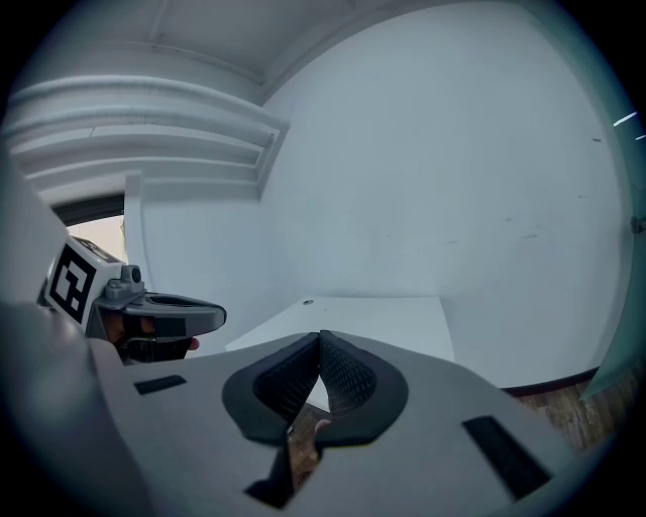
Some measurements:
What's the depth to the surface at 195,189? In inches, please. Roughly is fine. Don't use digits. -> thirty-three inches
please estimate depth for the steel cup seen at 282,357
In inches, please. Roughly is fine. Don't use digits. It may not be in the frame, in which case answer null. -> null
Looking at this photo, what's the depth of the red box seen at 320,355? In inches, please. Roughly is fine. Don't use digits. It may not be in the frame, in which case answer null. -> null
Where in the image can you see the table? It may not be in the frame, in which case answer null. -> 384,318
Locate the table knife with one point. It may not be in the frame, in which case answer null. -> null
Give me the direct distance from the surface at 390,152 to the surface at 459,194. In inches, please. Roughly is fine. Don't use digits. -> fourteen inches
